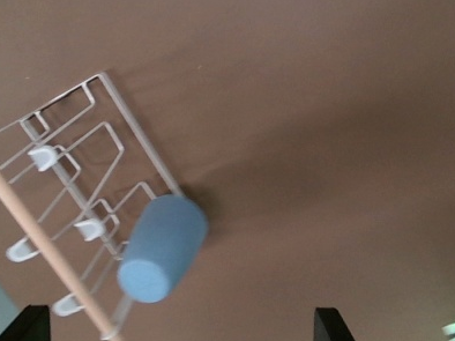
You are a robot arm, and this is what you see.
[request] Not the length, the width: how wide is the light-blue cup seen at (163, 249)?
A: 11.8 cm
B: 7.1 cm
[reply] B
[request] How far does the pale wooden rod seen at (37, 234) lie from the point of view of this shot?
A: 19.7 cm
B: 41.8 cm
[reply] B
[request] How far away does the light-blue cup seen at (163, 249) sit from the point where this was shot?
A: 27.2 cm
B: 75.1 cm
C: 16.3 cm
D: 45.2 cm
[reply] D
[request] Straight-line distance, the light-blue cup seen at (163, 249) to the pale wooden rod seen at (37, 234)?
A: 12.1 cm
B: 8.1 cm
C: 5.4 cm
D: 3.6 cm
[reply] A
